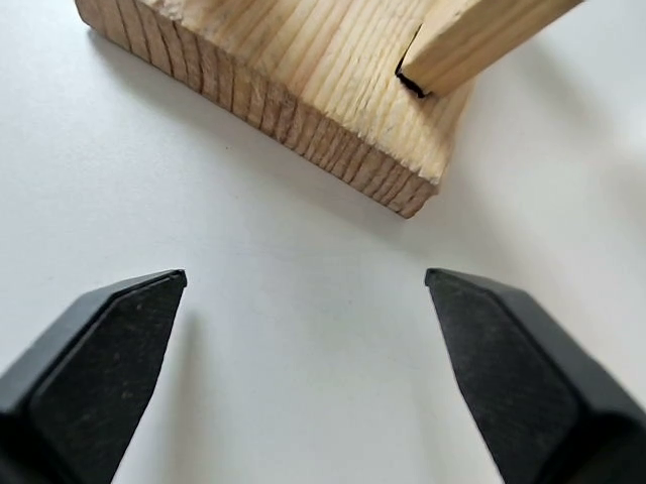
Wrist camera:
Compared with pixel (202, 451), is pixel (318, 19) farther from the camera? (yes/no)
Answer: Yes.
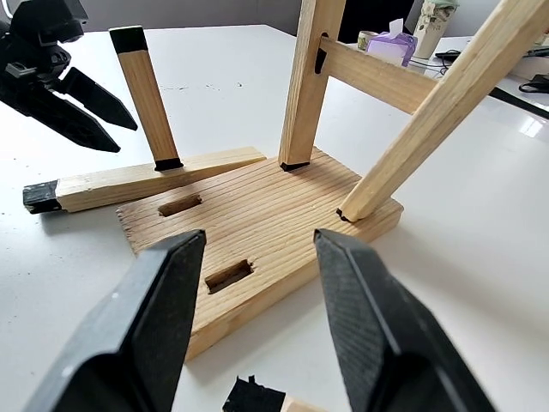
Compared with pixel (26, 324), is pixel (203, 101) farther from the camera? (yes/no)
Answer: Yes.
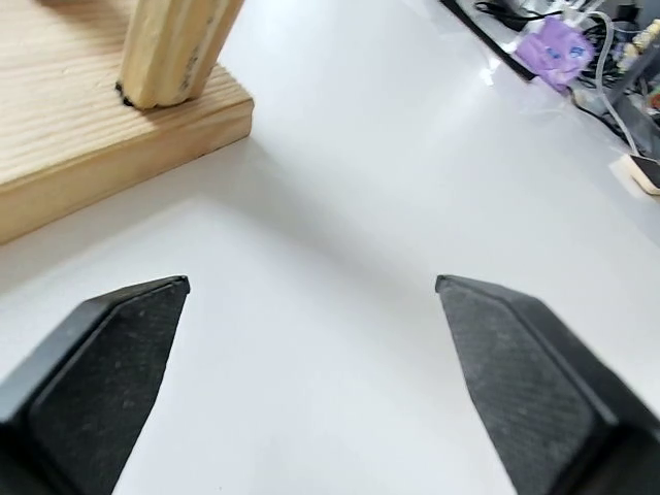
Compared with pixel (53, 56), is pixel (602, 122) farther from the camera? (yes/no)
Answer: Yes.
